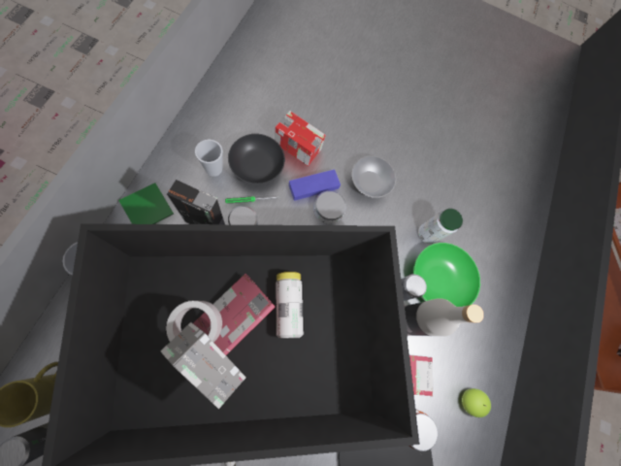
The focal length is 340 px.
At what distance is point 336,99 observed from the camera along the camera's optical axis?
104.3cm

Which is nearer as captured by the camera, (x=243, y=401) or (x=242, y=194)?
(x=243, y=401)

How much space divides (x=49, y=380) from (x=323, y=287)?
1.997 feet

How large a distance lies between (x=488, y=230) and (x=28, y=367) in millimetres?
1187

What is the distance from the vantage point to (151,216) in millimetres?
853

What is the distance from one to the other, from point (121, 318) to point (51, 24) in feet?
6.737

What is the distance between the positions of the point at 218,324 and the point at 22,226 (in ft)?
1.318

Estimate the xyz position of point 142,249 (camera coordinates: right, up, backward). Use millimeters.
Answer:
(-375, -36, -758)

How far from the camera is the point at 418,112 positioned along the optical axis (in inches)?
42.22

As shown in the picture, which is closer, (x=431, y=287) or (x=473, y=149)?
(x=431, y=287)

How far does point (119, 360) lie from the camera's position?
0.756 m

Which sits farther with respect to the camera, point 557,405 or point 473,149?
point 473,149

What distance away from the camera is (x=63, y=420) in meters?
0.545

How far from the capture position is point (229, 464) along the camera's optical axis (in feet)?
2.339

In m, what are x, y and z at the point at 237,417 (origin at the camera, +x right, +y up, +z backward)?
(-0.163, -0.411, -0.756)

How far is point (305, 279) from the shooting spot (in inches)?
34.11

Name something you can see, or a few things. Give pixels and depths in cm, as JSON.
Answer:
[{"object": "bowl", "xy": [256, 158], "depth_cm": 94.3}, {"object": "can", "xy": [329, 207], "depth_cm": 89.8}, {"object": "block", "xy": [313, 184], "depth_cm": 92.0}]

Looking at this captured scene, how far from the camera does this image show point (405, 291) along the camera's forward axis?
766mm
